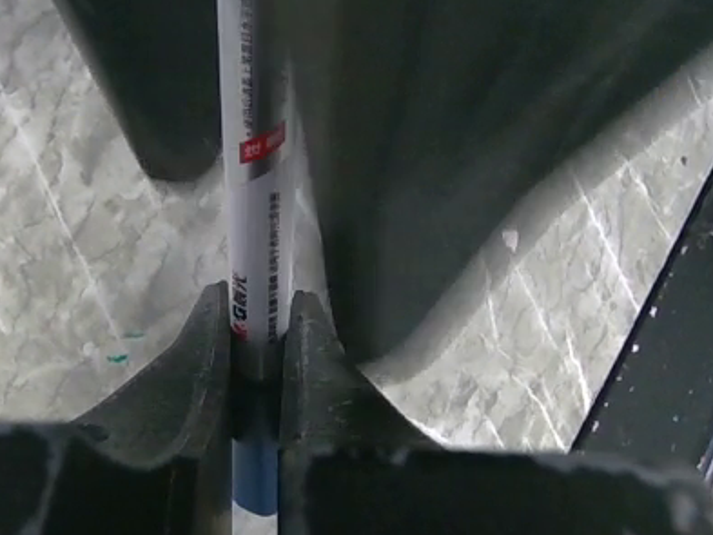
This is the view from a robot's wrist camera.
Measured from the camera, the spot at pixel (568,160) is 0.086 m away.
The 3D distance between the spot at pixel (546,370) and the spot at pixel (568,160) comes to 0.227 m.
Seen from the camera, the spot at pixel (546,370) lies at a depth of 0.300 m.
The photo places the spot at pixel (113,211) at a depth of 0.224 m.
